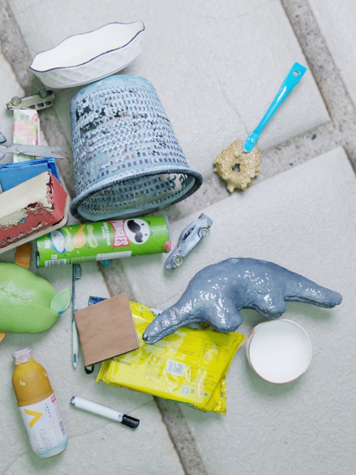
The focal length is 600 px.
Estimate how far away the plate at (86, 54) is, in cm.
102.9
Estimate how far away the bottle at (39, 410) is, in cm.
107.4
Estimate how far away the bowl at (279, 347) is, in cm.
106.7
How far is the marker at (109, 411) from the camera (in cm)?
109.7
